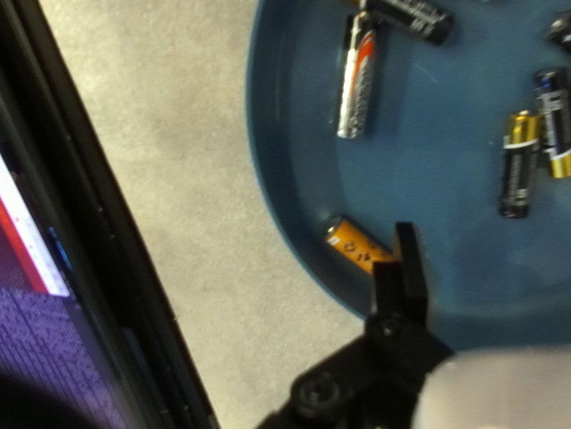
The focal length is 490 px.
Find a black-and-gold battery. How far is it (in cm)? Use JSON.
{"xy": [522, 136], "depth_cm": 21.6}
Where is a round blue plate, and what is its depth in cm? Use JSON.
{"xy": [549, 278], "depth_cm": 26.1}
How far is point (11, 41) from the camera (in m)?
0.192
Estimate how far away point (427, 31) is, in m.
0.192
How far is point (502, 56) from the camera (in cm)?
21.2
